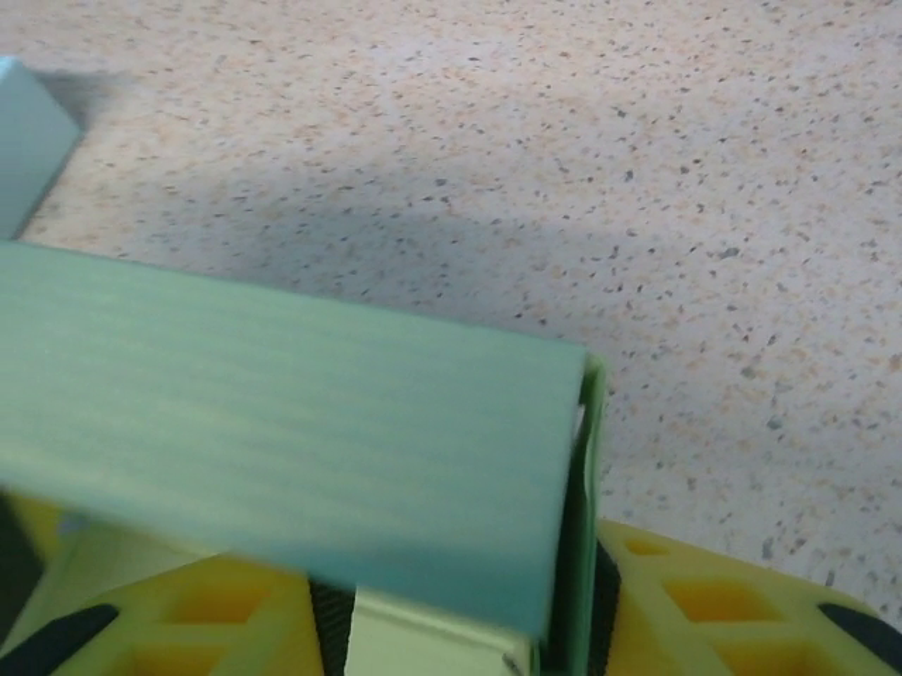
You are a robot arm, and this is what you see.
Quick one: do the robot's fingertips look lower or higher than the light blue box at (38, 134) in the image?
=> Lower.
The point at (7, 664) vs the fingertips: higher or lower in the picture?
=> Lower.
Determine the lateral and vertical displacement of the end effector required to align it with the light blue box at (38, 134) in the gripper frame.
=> Left: 0.178 m / up: 0.049 m.
